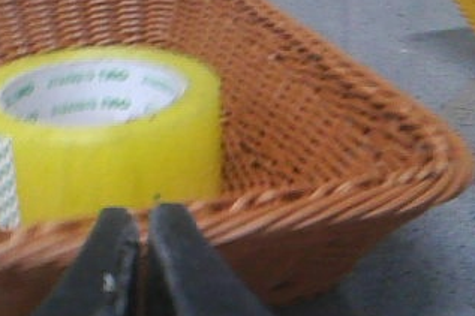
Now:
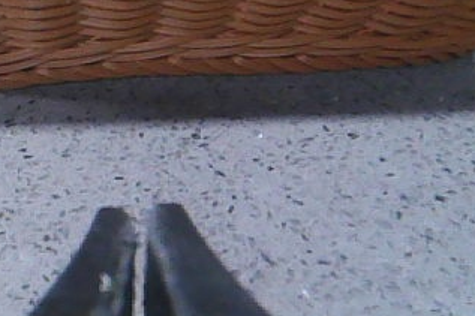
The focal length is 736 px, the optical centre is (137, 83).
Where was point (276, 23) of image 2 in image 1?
hidden
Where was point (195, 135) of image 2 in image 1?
out of view
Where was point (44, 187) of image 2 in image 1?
out of view
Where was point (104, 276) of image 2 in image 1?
on the gripper
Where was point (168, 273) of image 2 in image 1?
on the gripper
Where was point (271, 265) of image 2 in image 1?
out of view
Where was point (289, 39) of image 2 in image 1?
hidden
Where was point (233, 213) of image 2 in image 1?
out of view
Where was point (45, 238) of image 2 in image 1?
out of view
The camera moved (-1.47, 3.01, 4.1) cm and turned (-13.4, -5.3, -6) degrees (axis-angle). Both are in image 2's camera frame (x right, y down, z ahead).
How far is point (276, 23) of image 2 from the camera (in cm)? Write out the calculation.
In image 1: hidden, so can't triangulate
Estimated depth ~ 20.8 cm
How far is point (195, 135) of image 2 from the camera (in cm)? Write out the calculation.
In image 1: out of view, so can't triangulate
Estimated depth ~ 21.2 cm
